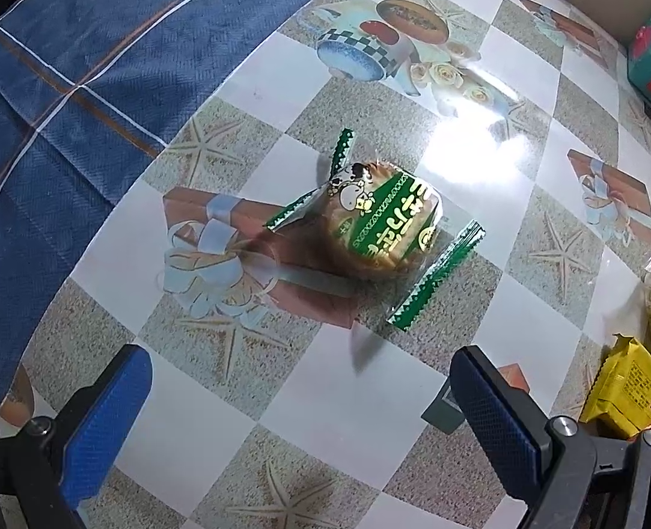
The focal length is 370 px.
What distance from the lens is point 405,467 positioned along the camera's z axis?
0.15 meters

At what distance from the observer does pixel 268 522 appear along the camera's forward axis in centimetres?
13.9

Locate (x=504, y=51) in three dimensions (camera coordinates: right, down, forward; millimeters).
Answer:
(135, -153, 216)

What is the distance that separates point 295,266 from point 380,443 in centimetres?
9.1

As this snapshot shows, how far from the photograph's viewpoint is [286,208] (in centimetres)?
16.3

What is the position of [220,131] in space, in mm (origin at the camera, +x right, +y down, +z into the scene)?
(-54, -69, 179)

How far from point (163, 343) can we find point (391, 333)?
0.338 feet

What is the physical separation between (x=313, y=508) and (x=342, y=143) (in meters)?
0.17

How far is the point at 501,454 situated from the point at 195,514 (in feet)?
0.45

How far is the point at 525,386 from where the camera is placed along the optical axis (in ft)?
0.54

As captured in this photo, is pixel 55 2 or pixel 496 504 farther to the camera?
pixel 55 2

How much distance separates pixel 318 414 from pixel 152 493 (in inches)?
3.53

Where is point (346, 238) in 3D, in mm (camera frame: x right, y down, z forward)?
(9, -11, 151)

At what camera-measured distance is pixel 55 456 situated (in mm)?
55

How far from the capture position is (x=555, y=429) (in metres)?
0.07

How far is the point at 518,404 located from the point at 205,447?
0.423 feet

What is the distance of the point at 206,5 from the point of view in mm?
201

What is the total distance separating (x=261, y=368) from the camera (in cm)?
15.5

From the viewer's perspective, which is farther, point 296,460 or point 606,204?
point 606,204

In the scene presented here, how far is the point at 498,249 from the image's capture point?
0.18 meters
